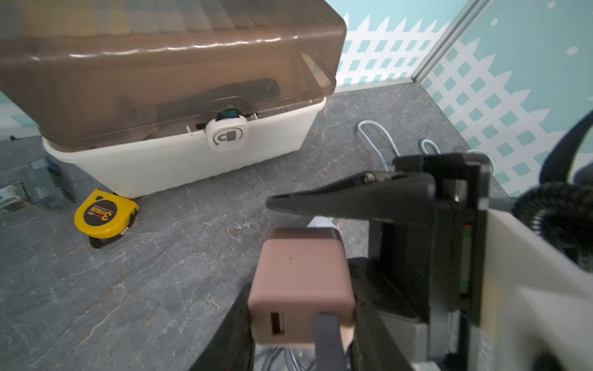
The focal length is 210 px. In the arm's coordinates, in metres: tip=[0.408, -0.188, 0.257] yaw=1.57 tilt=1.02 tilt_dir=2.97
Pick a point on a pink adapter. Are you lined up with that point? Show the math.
Pink adapter: at (301, 282)
Spot straight below the gripper: (255, 305)
Offset right in the picture ≈ -0.004 m
Offset up in the picture ≈ 0.004 m
Picture right, in the arm's axes = (cos(yaw), sin(yaw)) = (cos(1.57), sin(1.57)) = (0.001, 1.000)
Picture up, in the arm's axes = (-sin(yaw), cos(yaw)) = (-1.000, 0.001)
Move = offset right · picture right + offset up · picture up = -0.004 · (0.001, 1.000) + 0.004 · (-1.000, 0.001) = (-0.004, -0.004) m
Goal = tip + move = (0.408, -0.188) + (-0.004, -0.004) = (0.404, -0.192) m
Length of the move = √((-0.004)² + (-0.004)²) = 0.006 m
Lined up (within 0.02 m)? 0.006 < 0.02, so yes
